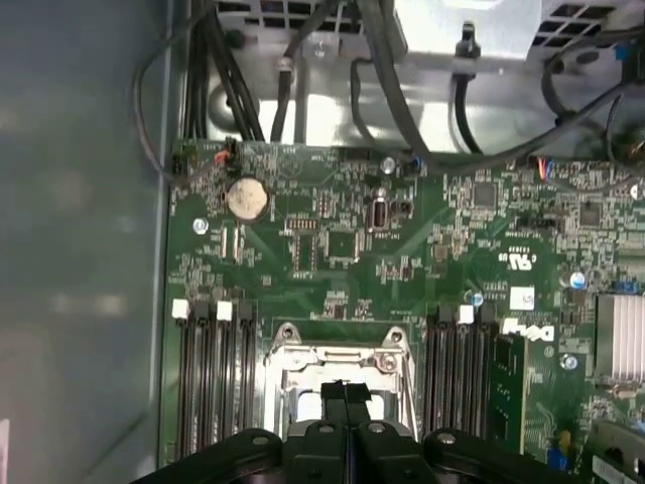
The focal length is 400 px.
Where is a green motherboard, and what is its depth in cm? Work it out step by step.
Position in the image: (303, 246)
Edge pixels: (165, 301), (606, 308)
Size in pixels = √((606 - 165)² + (308 - 301)²) = 441 px
Physical size ≈ 22.9 cm
Depth = focal length · physical size / size in pixels = 400 · 22.9 / 441 = 20.8 cm
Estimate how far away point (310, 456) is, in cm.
9.6
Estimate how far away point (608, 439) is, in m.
0.178
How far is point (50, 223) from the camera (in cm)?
11.3
